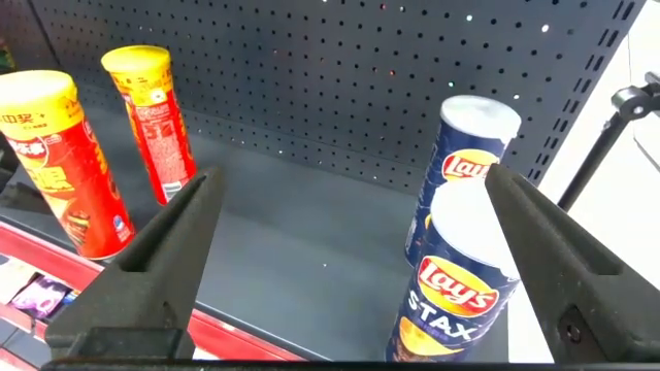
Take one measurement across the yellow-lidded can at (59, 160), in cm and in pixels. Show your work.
Real span ≈ 20.9 cm
Edge pixels: (22, 71), (100, 258)
Span in the image = √((100 − 22)² + (258 − 71)²) = 203 px
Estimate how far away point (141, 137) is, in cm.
40.1
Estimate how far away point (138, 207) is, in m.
0.480
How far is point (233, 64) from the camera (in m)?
0.521
